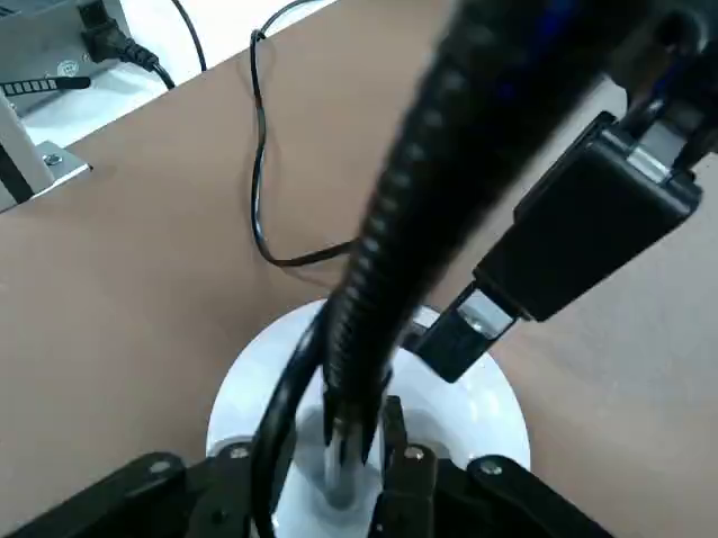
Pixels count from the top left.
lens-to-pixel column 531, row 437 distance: 205 millimeters
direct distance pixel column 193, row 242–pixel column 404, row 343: 148 millimeters
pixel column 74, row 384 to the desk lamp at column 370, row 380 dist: 175 millimeters
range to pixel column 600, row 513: 187 millimeters
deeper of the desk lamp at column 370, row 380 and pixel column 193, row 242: pixel column 193, row 242
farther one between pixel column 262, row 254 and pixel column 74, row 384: pixel column 262, row 254
